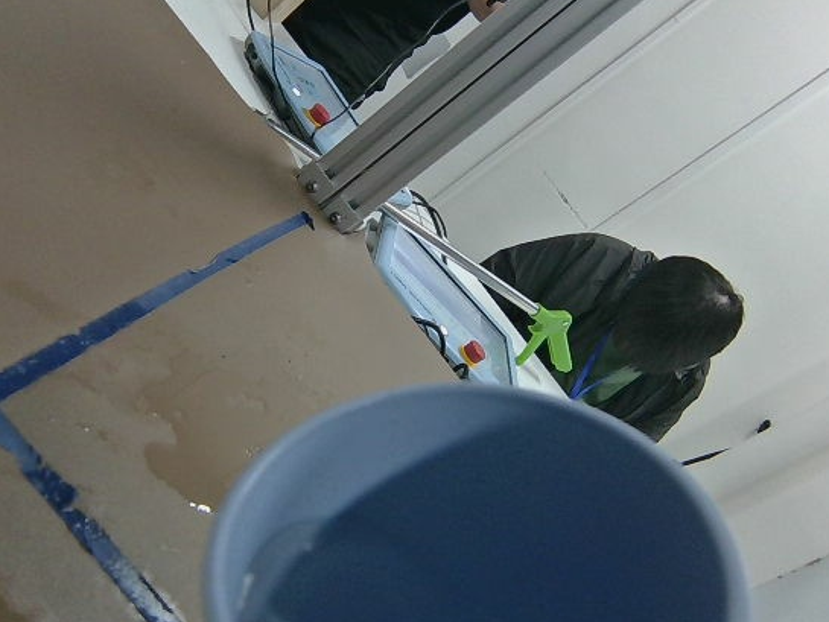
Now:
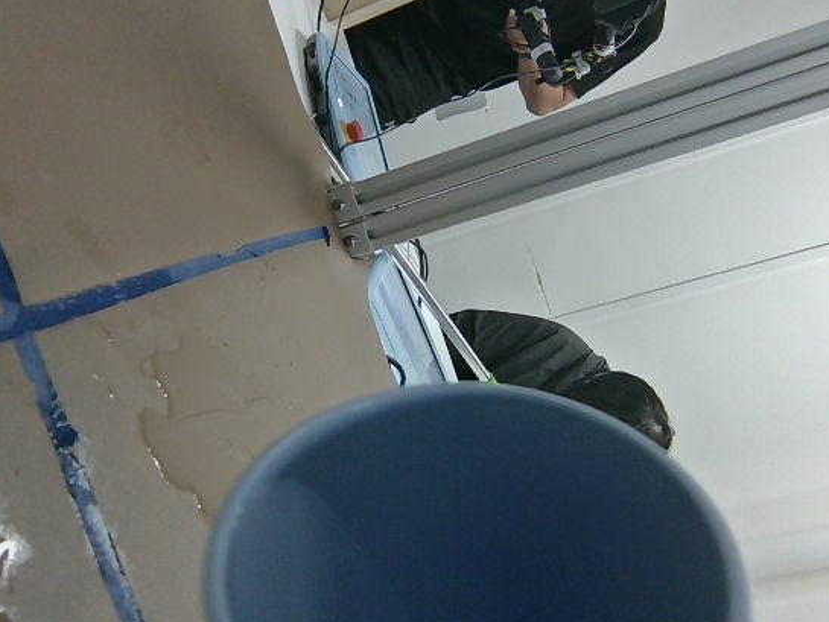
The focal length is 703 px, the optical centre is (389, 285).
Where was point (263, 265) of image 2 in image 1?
[245, 268]
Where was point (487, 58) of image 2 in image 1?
[434, 1]
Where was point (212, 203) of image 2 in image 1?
[167, 223]
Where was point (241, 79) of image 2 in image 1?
[166, 96]
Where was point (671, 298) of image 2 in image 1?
[703, 170]
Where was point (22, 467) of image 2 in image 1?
[21, 539]
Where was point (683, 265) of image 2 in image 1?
[703, 133]
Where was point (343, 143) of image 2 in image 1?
[311, 129]
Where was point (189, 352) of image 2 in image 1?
[184, 374]
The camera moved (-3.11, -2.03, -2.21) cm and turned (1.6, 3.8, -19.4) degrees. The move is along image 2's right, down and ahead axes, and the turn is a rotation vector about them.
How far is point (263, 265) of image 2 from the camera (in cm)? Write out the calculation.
In image 1: (245, 268)
Lens distortion: small
Corrected for the turn = (245, 268) rotated by (-1.6, -3.8, 19.4) degrees = (208, 232)
Disparity in x = 208 - 263 = -55 px
Pixels from centre = 208 - 389 = -181 px
Depth = (focal length × move right - pixels from centre × move ahead) / disparity = (703 × (-3.11) - (-181) × (-2.21)) / (-55) = (-2186.33 - 400.01) / (-55) = -2586.34 / (-55) = 47.0 cm
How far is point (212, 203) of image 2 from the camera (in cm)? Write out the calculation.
In image 1: (167, 223)
Lens distortion: small
Corrected for the turn = (167, 223) rotated by (-1.6, -3.8, 19.4) degrees = (147, 162)
Disparity in x = 147 - 212 = -65 px
Pixels from centre = 147 - 389 = -242 px
Depth = (focal length × move right - pixels from centre × move ahead) / disparity = (703 × (-3.11) - (-242) × (-2.21)) / (-65) = (-2186.33 - 534.82) / (-65) = -2721.15 / (-65) = 41.9 cm
